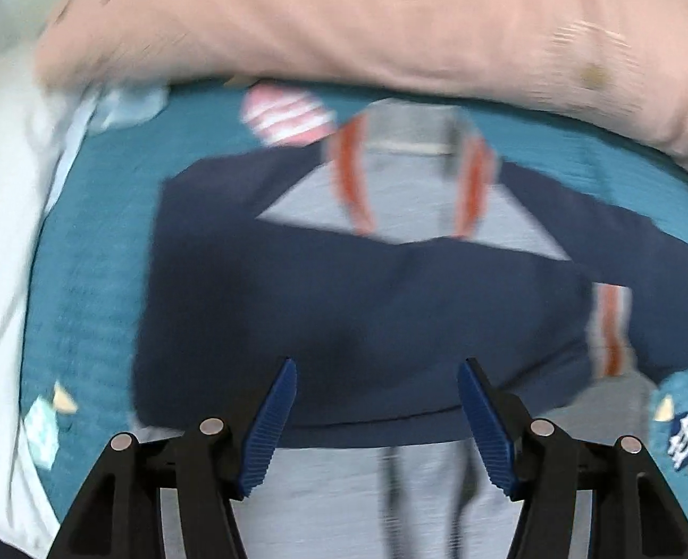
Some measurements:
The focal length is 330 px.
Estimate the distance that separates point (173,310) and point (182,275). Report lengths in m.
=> Approximately 0.028 meters.
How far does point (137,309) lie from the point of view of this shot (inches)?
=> Somewhere near 8.9 inches.
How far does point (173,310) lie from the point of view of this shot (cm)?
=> That's 21.9 centimeters.
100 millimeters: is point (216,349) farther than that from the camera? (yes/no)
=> yes
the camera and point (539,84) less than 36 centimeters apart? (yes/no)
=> yes
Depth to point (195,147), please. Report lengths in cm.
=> That's 26.0 centimeters.
